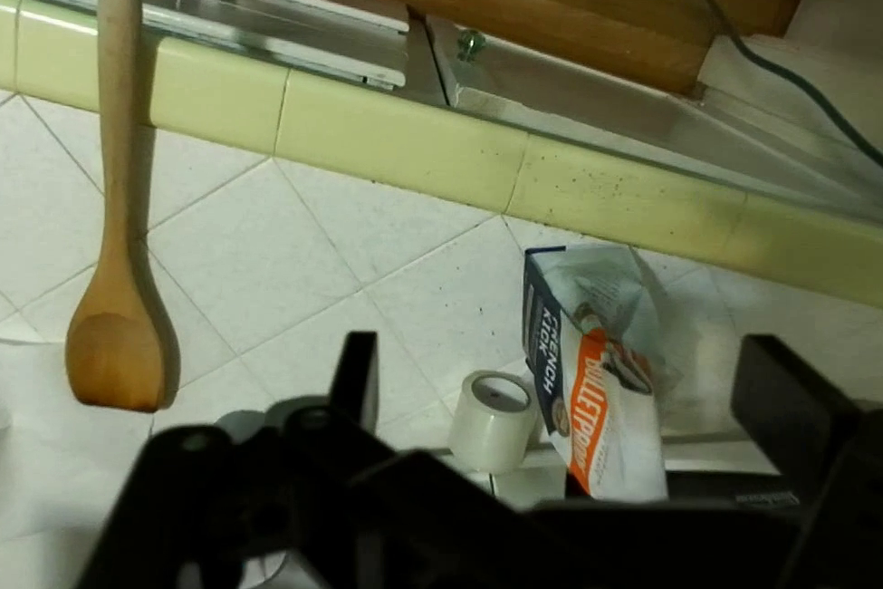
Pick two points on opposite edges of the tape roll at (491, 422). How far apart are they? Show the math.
Physical span ≈ 7.6 cm
Edges: (484, 473), (509, 373)
Span in the image = √((509 − 484)² + (473 − 373)²) = 103 px
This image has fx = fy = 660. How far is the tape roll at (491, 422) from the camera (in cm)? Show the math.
Depth = focal length × physical span ÷ span in the image = 660 × 7.6 ÷ 103 = 48.7 cm
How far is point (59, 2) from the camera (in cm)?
41.3
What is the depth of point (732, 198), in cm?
44.1
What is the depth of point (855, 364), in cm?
50.7
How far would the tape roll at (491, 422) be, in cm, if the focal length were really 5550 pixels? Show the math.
Depth = focal length × physical span ÷ span in the image = 5550 × 7.6 ÷ 103 = 409.5 cm
